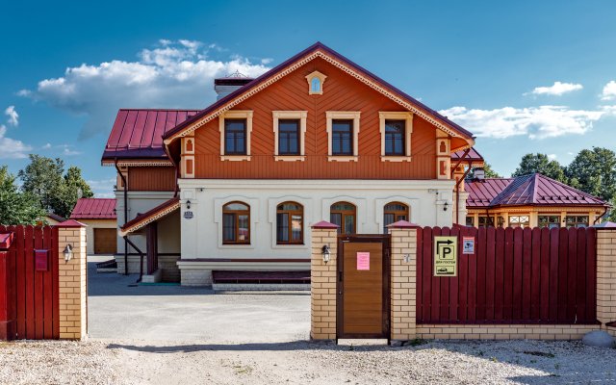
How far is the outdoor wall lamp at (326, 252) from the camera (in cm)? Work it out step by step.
Edges: (325, 244), (327, 263)
Real size ≈ 30.5 cm
Size in pixels = sqrt((327 - 325)^2 + (263 - 244)^2) = 19 px
Focal length ≈ 480 px
Distance from the camera = focal length * real size / size in pixels = 480 * 30.5 / 19 = 770.5 cm
